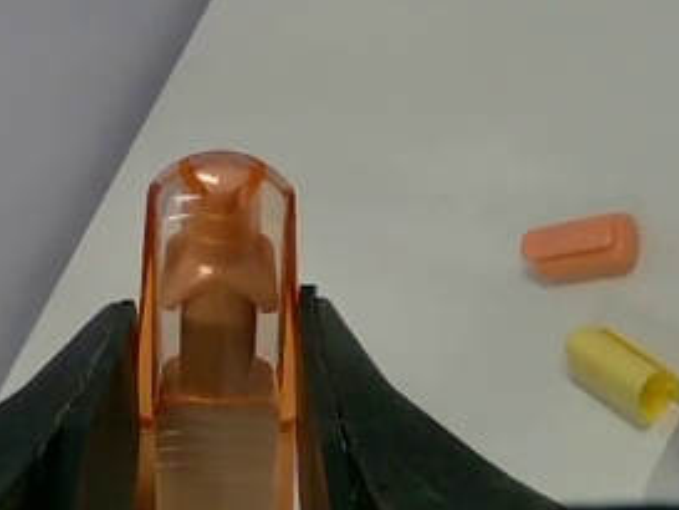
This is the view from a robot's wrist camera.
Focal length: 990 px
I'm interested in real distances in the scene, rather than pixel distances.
* **the point at (x=431, y=16) distance from the point at (x=381, y=46):** 3.4 cm.
* **range to the point at (x=461, y=332):** 44.5 cm.
* **the point at (x=237, y=250) to the point at (x=461, y=332) straight line:** 32.0 cm.
* **the point at (x=53, y=55) z-depth:** 66.7 cm.
* **depth reading for the point at (x=237, y=250):** 13.4 cm.
* **lens-to-point at (x=222, y=242) distance:** 13.3 cm.
